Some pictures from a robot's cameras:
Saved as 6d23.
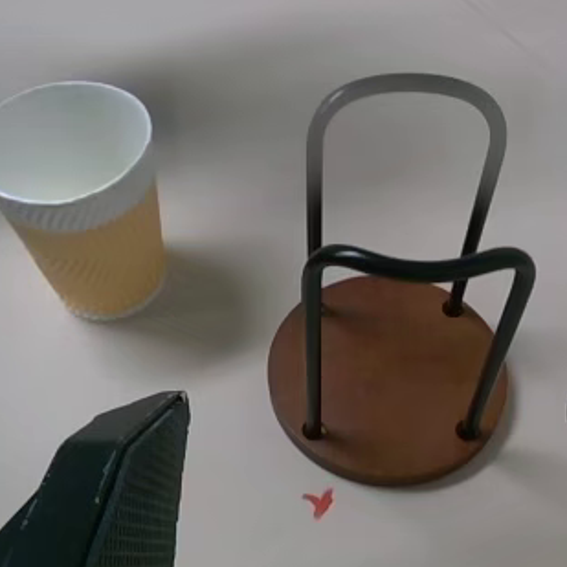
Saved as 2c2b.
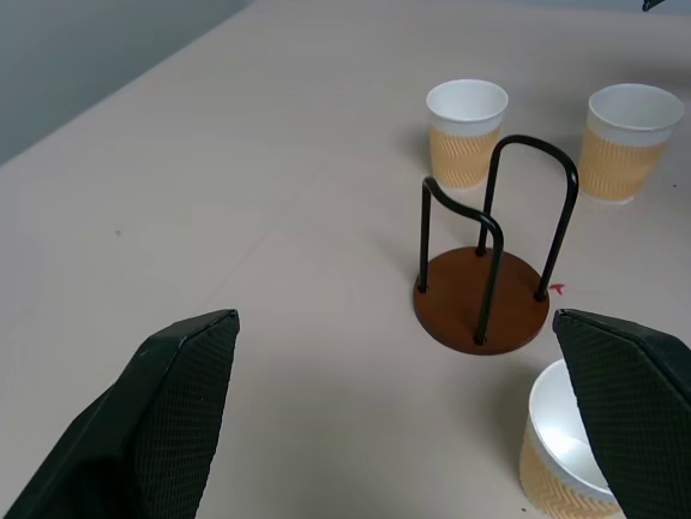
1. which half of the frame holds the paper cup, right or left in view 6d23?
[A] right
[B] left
[B] left
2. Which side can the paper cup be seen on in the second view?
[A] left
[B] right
[B] right
